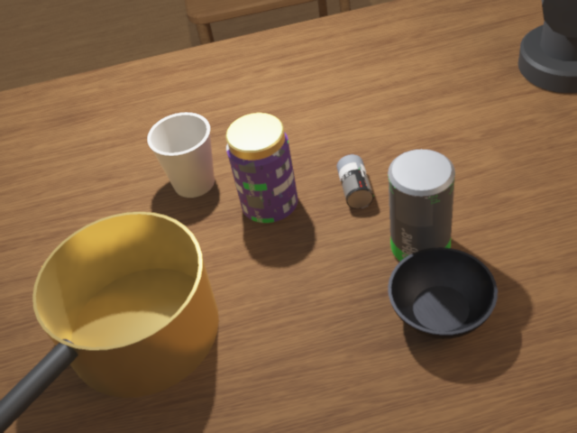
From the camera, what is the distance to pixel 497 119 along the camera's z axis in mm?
923

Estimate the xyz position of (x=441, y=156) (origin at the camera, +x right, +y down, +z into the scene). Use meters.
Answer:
(0.154, -0.061, 0.717)

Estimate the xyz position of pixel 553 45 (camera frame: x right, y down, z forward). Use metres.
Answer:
(0.345, -0.223, 0.925)

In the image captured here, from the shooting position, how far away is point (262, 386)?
706 millimetres

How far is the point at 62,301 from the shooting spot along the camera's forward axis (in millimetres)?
757

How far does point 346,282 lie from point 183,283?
184mm

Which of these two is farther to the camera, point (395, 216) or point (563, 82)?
point (563, 82)

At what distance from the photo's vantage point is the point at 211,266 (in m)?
0.818

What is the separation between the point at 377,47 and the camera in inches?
41.84

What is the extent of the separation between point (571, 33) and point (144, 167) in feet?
1.871

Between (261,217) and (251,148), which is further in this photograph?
(261,217)

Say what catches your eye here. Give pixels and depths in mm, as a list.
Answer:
- bowl (443, 292): 749 mm
- jar (261, 167): 778 mm

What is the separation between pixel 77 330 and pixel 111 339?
0.044 metres

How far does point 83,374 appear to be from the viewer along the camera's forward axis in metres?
0.706

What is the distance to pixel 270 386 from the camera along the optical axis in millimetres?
705

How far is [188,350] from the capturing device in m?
0.704

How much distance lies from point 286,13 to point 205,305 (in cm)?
207.1

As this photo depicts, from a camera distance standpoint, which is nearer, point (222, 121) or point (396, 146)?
point (396, 146)
